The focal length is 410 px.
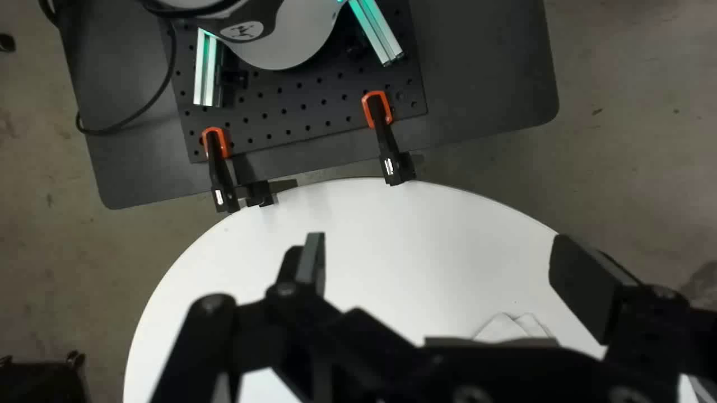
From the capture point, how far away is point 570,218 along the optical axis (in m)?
1.26

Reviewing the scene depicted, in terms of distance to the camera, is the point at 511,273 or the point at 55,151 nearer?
the point at 511,273

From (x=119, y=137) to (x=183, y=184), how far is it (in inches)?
4.55

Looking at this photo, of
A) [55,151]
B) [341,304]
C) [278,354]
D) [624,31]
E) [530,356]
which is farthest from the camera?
[55,151]

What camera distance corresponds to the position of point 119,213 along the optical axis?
1.75 meters

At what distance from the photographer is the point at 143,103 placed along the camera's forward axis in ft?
1.84

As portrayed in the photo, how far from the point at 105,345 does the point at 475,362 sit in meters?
2.20

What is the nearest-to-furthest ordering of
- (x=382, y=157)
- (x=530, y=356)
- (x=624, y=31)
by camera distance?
(x=530, y=356)
(x=382, y=157)
(x=624, y=31)

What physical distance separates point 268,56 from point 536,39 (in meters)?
0.29

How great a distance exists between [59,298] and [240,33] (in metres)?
2.06

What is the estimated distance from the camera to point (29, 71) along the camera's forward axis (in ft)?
5.72

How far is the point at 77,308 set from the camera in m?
1.87

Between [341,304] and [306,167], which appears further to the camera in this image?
[341,304]

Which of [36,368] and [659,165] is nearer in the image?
[659,165]

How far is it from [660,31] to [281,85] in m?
1.17

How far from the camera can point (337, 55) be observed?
1.579ft

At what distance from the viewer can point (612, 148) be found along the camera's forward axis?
47.34 inches

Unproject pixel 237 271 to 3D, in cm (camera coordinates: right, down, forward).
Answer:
(-19.8, 11.2, 66.9)

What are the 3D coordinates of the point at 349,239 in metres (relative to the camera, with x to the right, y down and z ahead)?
(-0.014, 0.056, 0.616)

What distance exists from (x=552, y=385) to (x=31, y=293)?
95.97 inches

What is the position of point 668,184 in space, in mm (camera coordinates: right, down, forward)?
(891, -52, 1184)

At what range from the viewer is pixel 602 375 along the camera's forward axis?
7.8 cm

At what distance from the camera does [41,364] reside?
1915 millimetres
